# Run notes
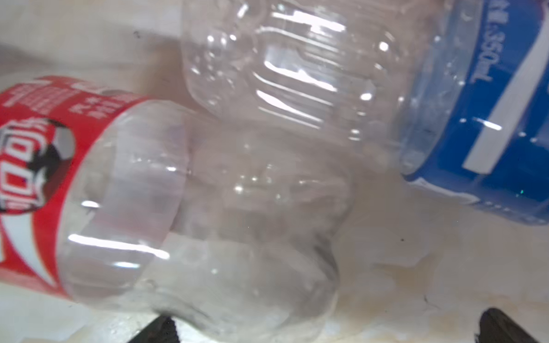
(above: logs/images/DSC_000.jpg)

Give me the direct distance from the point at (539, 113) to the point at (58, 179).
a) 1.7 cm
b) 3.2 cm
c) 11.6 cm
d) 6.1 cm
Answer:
c
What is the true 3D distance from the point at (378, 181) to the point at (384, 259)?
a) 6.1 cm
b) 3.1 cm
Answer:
b
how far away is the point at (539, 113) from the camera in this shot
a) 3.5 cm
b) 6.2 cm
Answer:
b
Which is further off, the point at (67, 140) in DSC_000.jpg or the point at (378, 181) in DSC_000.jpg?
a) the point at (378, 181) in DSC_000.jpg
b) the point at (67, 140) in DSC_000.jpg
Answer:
a
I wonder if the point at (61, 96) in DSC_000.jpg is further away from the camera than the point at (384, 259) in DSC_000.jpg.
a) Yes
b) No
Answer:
b
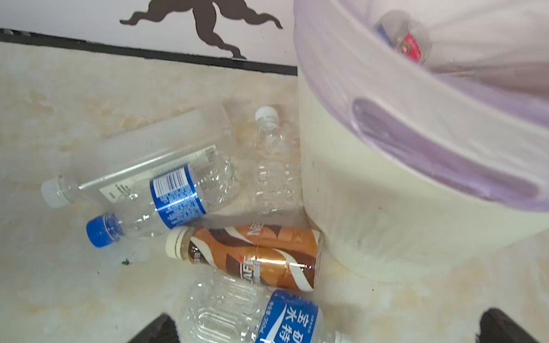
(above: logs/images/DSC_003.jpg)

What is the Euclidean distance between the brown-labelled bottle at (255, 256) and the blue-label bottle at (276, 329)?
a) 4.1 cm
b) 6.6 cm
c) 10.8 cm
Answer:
b
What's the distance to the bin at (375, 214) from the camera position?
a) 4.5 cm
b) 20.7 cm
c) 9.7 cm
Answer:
b
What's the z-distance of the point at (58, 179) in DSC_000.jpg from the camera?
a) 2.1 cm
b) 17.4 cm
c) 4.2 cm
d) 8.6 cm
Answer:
d
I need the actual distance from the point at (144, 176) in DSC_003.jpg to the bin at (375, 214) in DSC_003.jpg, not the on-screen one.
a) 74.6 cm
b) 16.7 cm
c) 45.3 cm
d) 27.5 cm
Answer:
d
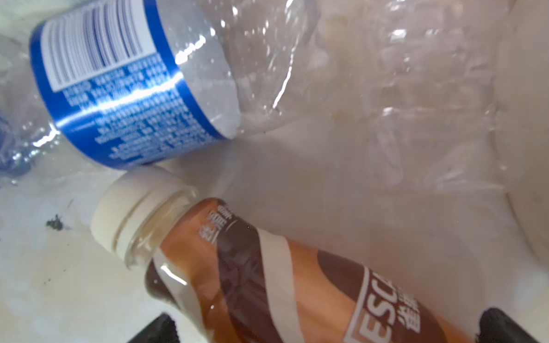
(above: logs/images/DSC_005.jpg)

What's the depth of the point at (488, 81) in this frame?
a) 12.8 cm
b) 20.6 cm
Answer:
a
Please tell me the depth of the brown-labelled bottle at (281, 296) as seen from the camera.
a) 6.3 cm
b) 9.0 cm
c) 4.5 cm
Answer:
b
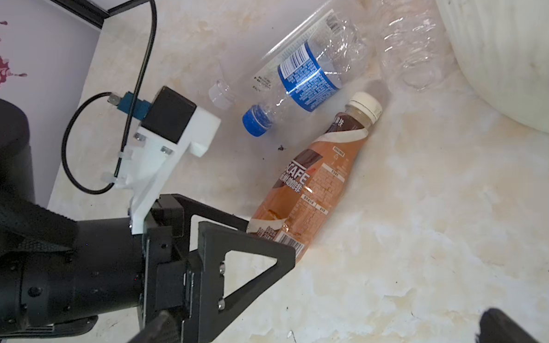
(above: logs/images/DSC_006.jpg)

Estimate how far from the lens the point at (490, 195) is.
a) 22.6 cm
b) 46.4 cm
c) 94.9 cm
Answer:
a
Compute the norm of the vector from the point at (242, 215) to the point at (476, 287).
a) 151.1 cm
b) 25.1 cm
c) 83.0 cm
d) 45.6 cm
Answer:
b
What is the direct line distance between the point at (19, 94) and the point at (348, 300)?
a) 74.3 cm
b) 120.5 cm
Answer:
a
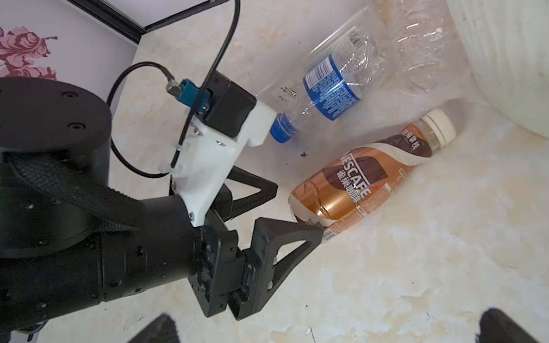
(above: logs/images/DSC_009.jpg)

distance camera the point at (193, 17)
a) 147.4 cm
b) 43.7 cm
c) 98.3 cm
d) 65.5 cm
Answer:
d
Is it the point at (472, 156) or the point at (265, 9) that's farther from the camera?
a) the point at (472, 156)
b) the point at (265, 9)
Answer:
b
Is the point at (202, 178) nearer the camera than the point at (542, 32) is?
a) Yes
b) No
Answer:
b
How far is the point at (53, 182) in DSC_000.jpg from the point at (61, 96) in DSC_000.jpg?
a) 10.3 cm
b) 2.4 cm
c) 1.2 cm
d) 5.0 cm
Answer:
b
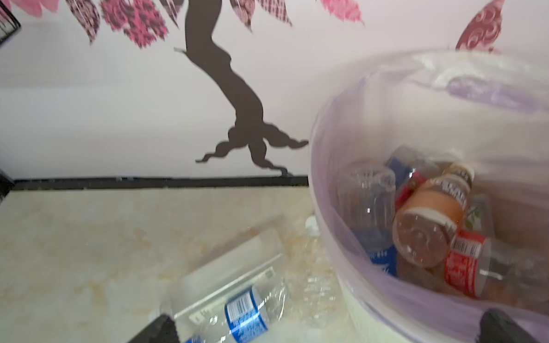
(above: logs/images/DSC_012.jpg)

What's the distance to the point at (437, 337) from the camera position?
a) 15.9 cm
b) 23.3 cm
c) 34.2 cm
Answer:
a
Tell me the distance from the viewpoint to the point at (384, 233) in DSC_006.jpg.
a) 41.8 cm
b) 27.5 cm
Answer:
b
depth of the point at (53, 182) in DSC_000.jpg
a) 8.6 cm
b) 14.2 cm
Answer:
a
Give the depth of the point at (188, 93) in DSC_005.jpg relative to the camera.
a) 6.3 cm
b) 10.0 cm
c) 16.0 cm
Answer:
b
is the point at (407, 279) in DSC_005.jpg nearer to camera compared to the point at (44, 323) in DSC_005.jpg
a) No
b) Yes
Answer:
b
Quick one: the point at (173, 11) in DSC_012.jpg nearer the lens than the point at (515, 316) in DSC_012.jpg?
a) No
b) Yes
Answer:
a
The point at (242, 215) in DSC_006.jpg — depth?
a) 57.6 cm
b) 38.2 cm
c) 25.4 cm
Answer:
b
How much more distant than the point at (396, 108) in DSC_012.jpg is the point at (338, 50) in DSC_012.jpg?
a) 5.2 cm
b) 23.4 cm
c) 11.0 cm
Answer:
c
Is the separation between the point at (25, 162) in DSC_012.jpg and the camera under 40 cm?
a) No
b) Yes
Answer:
a
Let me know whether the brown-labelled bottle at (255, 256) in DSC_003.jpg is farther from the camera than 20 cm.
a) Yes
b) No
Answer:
a
